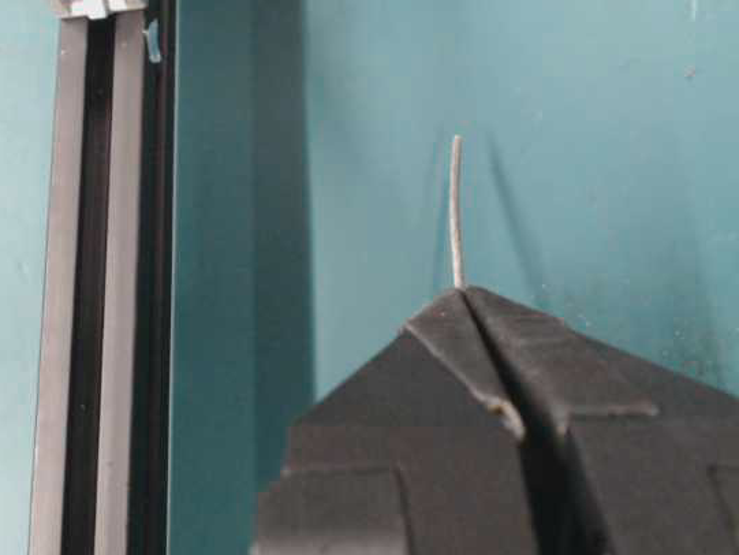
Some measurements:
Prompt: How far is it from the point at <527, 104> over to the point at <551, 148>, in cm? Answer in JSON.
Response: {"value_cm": 1.3}

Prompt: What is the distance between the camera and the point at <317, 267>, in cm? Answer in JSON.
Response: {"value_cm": 20.9}

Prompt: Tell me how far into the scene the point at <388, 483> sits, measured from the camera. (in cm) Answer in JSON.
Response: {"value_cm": 7.6}

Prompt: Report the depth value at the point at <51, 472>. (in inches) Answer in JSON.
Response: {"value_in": 6.5}

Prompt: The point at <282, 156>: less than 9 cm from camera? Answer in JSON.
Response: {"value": false}

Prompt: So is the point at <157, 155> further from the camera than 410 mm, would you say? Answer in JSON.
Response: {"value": false}

